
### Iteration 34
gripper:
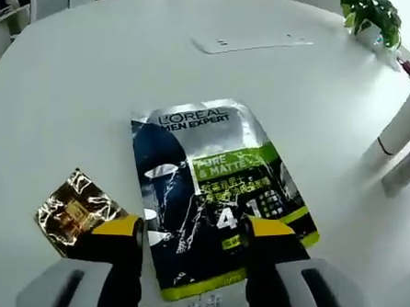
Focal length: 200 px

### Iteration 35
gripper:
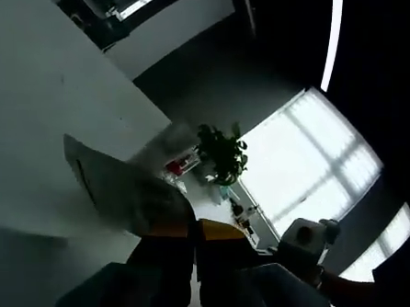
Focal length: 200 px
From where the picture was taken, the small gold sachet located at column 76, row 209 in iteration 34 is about 5 inches away.
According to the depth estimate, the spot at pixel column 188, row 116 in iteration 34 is 7 inches from the camera.

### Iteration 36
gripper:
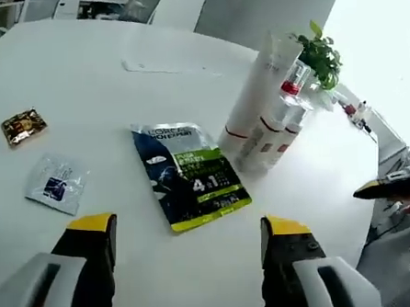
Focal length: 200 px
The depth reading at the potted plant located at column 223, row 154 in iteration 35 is 42 inches.
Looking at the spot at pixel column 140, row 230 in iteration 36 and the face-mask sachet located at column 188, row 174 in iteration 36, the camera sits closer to the spot at pixel column 140, row 230 in iteration 36.
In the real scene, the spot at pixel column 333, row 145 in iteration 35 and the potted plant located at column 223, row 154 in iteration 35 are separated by 80 inches, point to point.
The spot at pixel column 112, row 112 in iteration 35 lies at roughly 21 inches from the camera.
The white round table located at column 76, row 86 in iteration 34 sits 8 inches from the camera.
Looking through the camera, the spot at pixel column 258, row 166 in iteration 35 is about 100 inches away.
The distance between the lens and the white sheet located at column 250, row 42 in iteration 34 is 12 inches.
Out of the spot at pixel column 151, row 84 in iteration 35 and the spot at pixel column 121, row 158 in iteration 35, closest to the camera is the spot at pixel column 121, row 158 in iteration 35.
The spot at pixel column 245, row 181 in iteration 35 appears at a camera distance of 100 inches.
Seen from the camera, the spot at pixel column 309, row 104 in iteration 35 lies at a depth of 100 inches.
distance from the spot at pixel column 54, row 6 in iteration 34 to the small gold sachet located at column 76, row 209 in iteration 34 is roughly 62 inches
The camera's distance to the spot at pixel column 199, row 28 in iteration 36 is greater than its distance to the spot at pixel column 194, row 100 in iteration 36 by 110 inches.
